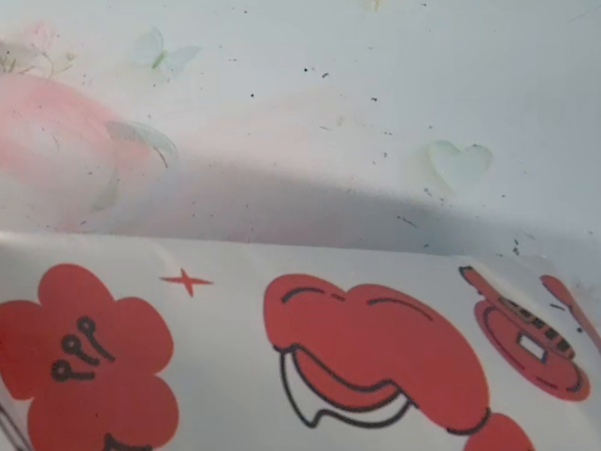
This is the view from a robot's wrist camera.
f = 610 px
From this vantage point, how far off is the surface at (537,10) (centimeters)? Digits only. 48.0
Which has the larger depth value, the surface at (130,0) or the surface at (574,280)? surface at (130,0)
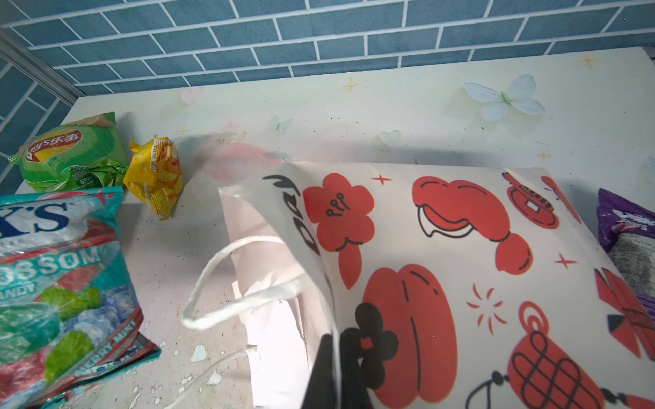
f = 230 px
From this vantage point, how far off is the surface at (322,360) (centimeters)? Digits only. 7.8
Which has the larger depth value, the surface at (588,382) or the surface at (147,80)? surface at (147,80)
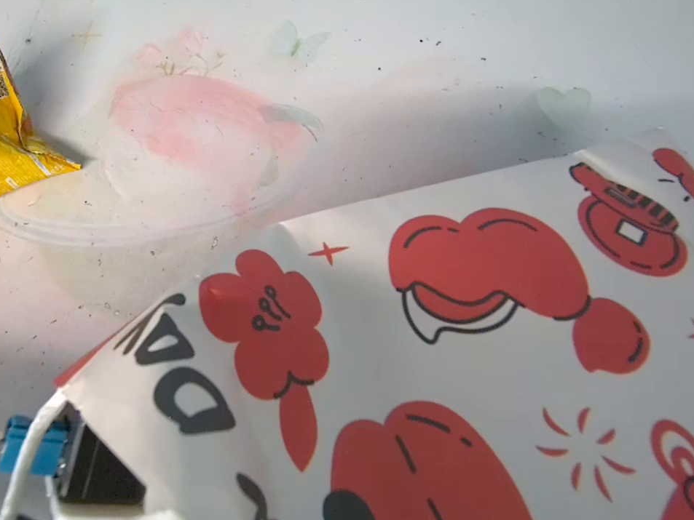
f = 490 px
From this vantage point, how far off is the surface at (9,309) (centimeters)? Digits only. 32.6
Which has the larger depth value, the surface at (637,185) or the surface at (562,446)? surface at (637,185)
